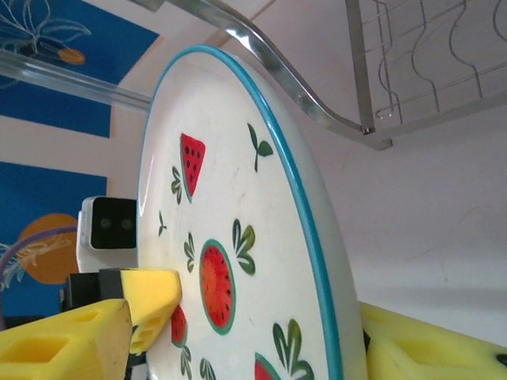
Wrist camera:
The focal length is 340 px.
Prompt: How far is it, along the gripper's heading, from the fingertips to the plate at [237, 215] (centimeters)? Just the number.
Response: 4.0

